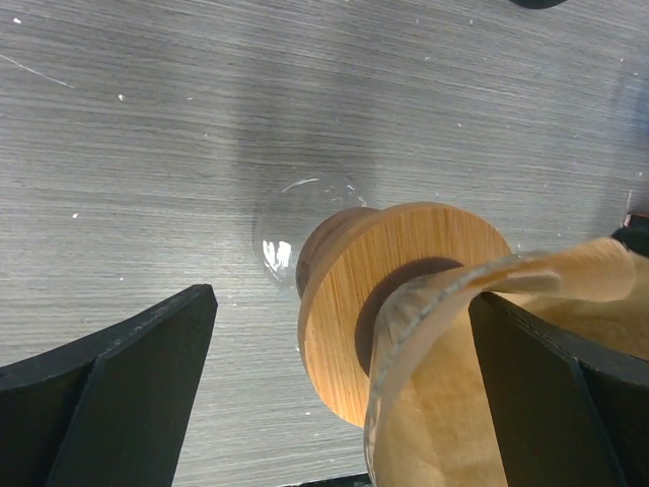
How much more distant than the spot at pixel x=16, y=233 is the spot at pixel x=498, y=192?

Around 9.5 centimeters, I think.

The spot at pixel x=156, y=128 is how far from the camera?

26.0 centimeters.

Is the spot at pixel x=542, y=46 farther from the camera than the spot at pixel x=139, y=211?

yes

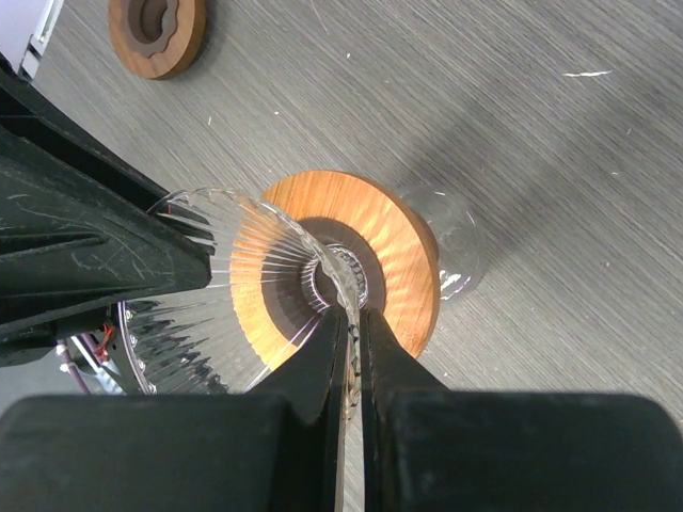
How much more distant than the spot at pixel x=663, y=150 is the spot at pixel x=184, y=25?

Around 11.6 centimeters, I think.

The spot at pixel x=463, y=350 is how far from the camera?

32.1 centimeters.

Is the spot at pixel x=515, y=35 farther from the camera than the spot at pixel x=391, y=250?

yes

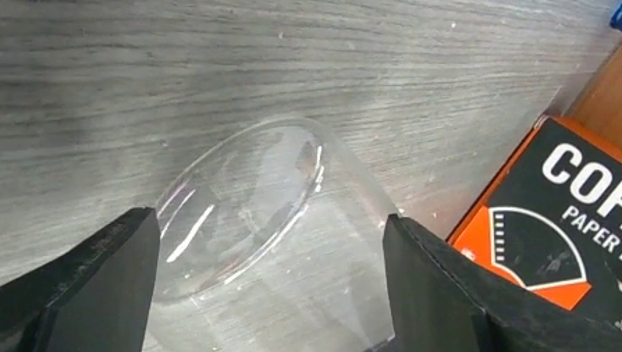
How much more distant than the spot at pixel x=48, y=59 is the spot at pixel x=611, y=206?

Around 28.5 centimeters, I think.

The spot at pixel x=349, y=39 is how far from the camera?

18.8 centimeters.

Is the spot at pixel x=208, y=260 farther from the camera than the spot at pixel x=10, y=292?

yes

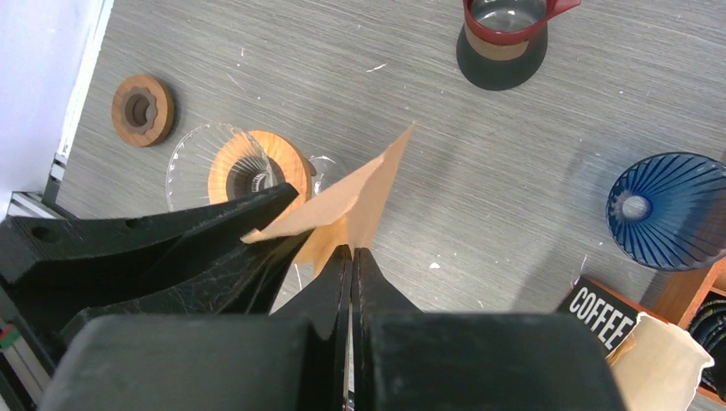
How much more distant than the spot at pixel x=382, y=245 is the spot at pixel x=156, y=145?

Around 9.1 centimeters, I think.

The spot at pixel x=292, y=44 is how far from the camera?

46.8 centimeters.

Is the spot at pixel x=151, y=19 farther from the camera than the spot at pixel x=437, y=134?

yes

